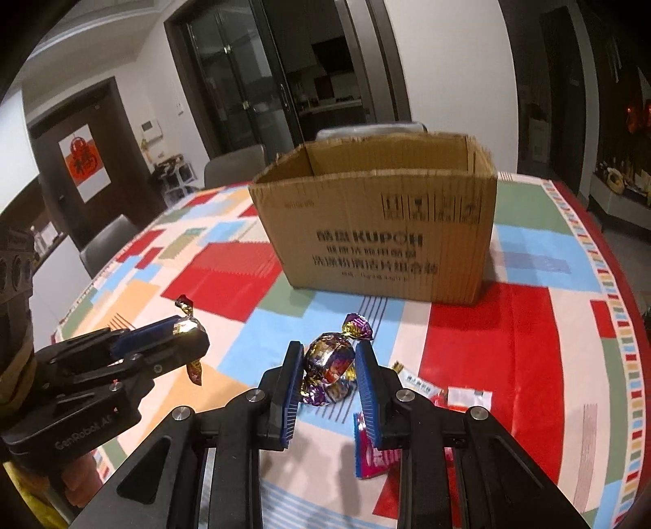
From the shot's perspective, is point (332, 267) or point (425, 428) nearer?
point (425, 428)

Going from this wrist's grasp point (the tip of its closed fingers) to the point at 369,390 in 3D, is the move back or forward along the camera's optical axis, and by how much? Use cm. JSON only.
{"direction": "back", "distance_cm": 4.6}

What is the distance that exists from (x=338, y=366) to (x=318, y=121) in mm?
3704

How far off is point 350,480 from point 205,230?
24.37 inches

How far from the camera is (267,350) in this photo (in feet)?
0.88

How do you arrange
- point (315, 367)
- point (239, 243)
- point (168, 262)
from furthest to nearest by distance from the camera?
point (168, 262) → point (239, 243) → point (315, 367)

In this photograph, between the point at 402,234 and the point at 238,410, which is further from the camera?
the point at 402,234

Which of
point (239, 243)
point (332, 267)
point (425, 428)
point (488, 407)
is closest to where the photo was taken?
point (425, 428)

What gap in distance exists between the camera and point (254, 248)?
1.445 feet

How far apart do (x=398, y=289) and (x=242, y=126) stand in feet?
6.22

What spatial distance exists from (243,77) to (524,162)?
299.9 centimetres

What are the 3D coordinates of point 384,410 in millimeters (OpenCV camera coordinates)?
(18, 43, 73)

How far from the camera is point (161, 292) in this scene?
42.4 cm

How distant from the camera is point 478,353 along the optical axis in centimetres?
20.3

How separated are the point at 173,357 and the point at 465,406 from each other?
213 millimetres

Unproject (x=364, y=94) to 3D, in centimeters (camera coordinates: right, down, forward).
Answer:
(22.2, -117.4, 125.6)

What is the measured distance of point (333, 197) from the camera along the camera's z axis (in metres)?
0.21

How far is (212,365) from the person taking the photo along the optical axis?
26.8cm

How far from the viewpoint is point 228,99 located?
4.613 ft

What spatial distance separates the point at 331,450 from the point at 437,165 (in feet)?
1.10

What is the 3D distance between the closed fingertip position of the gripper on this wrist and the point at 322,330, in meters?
0.14

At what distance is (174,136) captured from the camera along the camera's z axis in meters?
1.65

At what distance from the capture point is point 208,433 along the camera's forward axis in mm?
63

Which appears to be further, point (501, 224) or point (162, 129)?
point (162, 129)

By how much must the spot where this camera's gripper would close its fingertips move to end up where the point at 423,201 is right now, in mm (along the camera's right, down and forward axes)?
(72, -98, 50)

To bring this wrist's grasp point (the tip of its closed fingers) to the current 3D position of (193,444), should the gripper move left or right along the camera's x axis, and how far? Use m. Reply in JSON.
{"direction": "left", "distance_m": 0.043}

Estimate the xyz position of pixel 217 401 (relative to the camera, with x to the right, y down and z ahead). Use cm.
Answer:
(-12.1, 13.1, 23.0)
